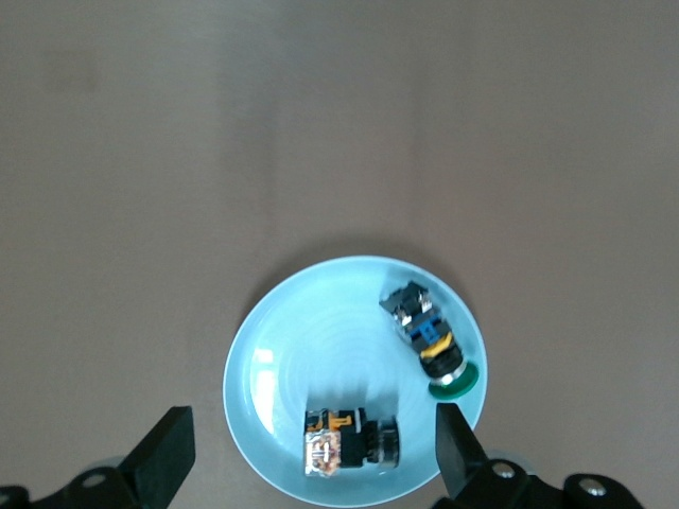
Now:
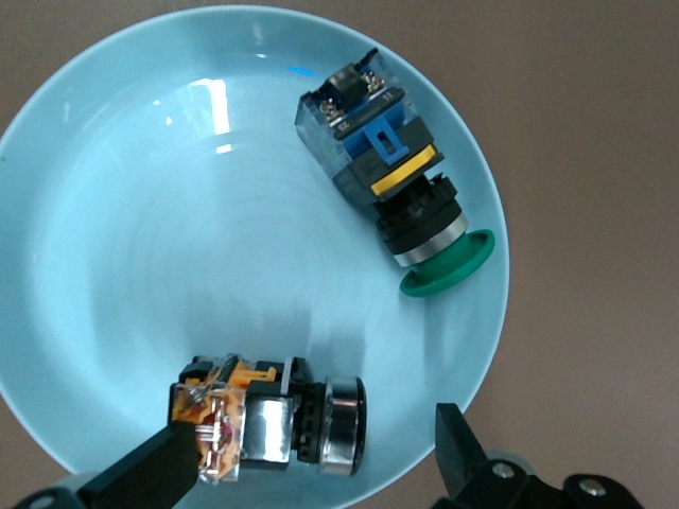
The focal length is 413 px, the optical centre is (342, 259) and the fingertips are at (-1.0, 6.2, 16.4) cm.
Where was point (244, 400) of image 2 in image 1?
[339, 438]
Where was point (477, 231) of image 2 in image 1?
[471, 365]
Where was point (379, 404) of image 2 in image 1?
[413, 443]
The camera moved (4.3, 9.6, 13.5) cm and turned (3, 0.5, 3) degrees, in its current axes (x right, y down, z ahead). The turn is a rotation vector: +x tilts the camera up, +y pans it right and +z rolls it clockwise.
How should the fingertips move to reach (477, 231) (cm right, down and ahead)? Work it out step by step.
In image 1: (471, 365)
Lens distortion: small
Without the rotation = (471, 365) rotated by (-3, -0.5, -3) degrees = (475, 381)
Shift in y = 381 − 231 = 150 px
Pixels from centre = 381 − 259 = 122 px
Depth = (focal length × move down − pixels from centre × move ahead) ÷ shift = (413 × 9.6 − 122 × 13.5) ÷ 150 = (3964.8 − 1647) ÷ 150 = 2317.8 ÷ 150 = 15.5 cm
Right of the camera = (x − centre x) × depth ÷ focal length = (477 − 342) × 15.5 ÷ 413 = 5.1 cm
Down from the camera = (y − centre y) × depth ÷ focal length = (231 − 259) × 15.5 ÷ 413 = -1.1 cm
From the fingertips = (right, down, depth) − fingertips = (5.1, -1.1, 15.5) − (-1.0, 6.2, 16.4) = (6.1, -7.3, -0.9) cm
Is that point where the fingertips would close? no
